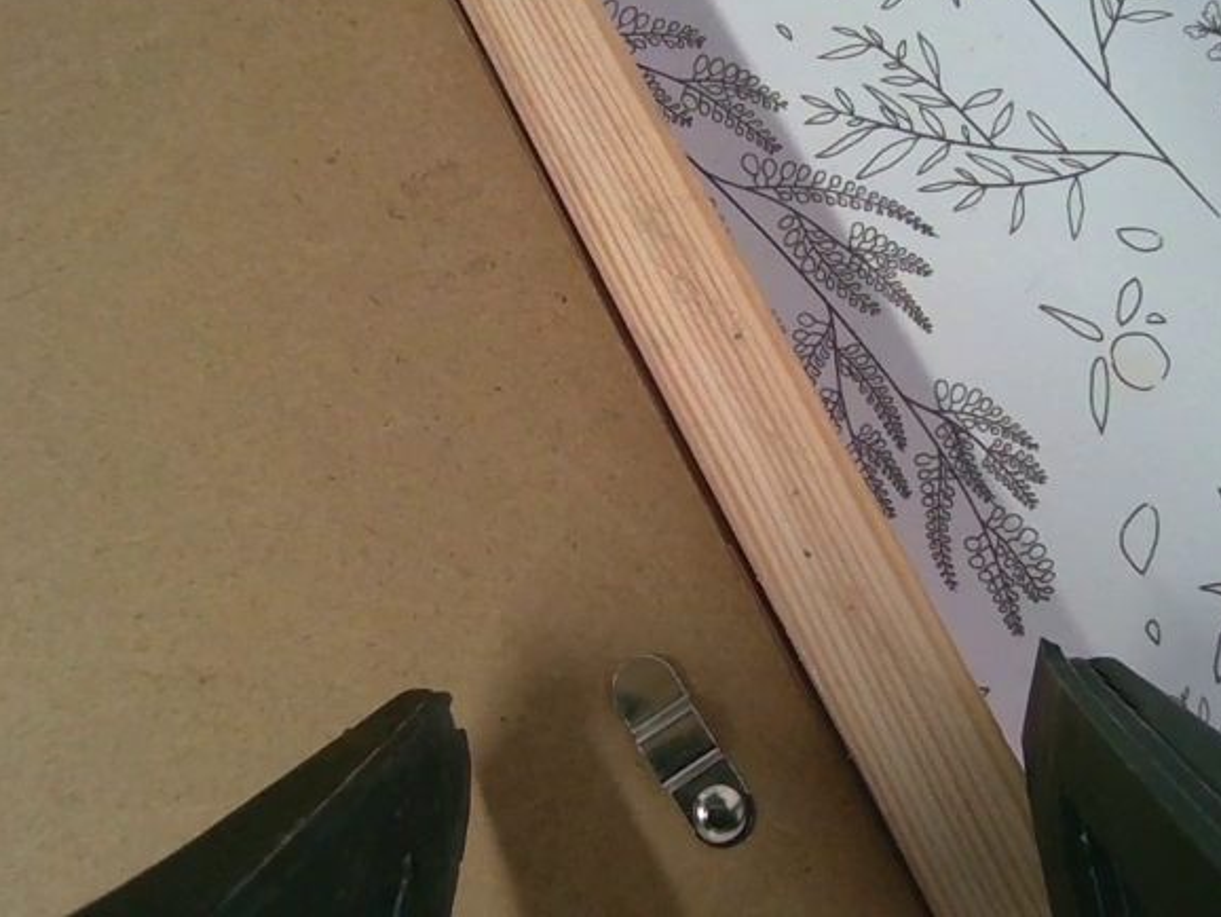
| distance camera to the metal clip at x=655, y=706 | 4 in |
